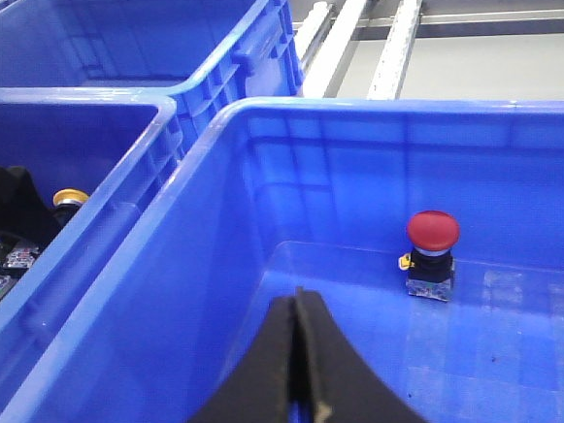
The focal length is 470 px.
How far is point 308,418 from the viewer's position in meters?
0.087

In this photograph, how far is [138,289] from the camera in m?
0.271

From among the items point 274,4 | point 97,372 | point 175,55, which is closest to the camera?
point 97,372

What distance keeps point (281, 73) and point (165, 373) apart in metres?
0.400

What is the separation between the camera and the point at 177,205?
29.8cm

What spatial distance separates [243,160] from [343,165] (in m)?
0.079

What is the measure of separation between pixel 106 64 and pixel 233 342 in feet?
1.870

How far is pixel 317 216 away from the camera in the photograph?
42.0 centimetres

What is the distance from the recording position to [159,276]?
289mm

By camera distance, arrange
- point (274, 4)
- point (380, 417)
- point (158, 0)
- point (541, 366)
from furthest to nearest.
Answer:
1. point (158, 0)
2. point (274, 4)
3. point (541, 366)
4. point (380, 417)

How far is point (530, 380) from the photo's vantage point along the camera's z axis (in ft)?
1.072

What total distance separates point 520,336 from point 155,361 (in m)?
0.257

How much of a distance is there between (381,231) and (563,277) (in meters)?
0.144

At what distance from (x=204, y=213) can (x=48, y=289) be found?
10.8 centimetres

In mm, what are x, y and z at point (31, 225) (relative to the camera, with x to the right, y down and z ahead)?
(-208, 11, 404)

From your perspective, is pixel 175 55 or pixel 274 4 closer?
pixel 274 4

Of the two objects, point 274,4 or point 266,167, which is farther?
point 274,4

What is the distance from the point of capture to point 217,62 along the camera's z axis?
0.425 meters

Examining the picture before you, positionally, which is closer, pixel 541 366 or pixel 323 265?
pixel 541 366

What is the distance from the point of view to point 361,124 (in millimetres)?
339

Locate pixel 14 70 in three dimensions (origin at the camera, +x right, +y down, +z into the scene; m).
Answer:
(-0.375, -0.198, 0.678)

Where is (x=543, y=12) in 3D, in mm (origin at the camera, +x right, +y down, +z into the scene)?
(434, -332, 780)

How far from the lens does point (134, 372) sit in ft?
0.899
